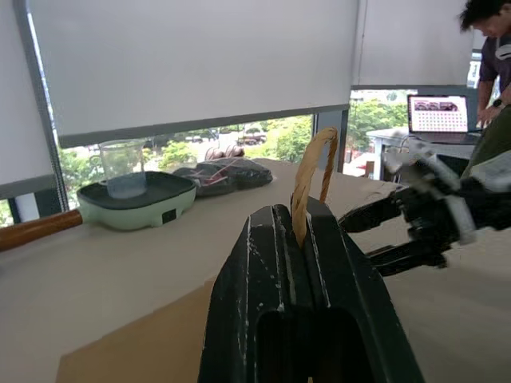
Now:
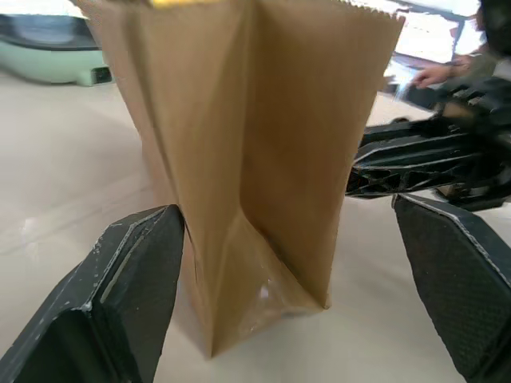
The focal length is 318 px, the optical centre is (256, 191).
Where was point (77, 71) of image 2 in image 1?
[152, 217]
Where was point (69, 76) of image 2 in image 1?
[146, 222]
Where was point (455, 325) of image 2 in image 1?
on the gripper
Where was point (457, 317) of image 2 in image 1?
on the gripper
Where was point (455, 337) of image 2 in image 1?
on the gripper
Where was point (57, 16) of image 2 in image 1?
[135, 176]
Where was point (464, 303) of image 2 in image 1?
on the gripper
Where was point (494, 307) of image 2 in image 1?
on the gripper
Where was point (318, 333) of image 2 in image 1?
out of view
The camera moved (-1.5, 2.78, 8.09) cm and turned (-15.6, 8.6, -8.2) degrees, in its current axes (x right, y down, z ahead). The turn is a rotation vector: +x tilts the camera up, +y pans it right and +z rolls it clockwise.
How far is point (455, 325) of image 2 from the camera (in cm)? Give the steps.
Match in image 1: it moves with the camera, so can't triangulate
Depth: about 7.0 cm
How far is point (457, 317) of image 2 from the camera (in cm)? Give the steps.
Match in image 1: it moves with the camera, so can't triangulate
Depth: about 7.0 cm
